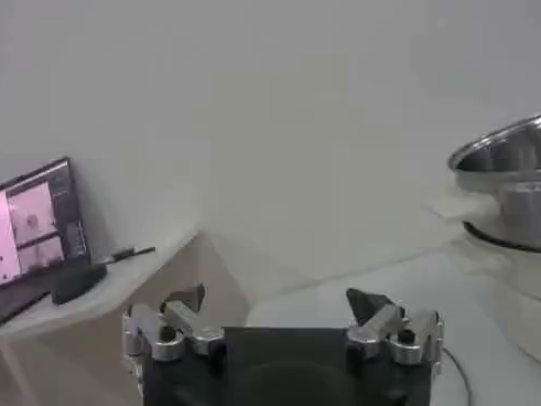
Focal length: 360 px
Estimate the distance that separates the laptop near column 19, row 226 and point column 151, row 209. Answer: About 32.7 centimetres, straight-line.
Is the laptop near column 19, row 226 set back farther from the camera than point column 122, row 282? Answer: yes
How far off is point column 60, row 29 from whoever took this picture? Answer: Somewhere near 75.7 centimetres.
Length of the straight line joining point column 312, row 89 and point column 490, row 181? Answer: Roughly 42.4 centimetres in a straight line.
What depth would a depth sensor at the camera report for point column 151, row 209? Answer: Approximately 81.4 centimetres.
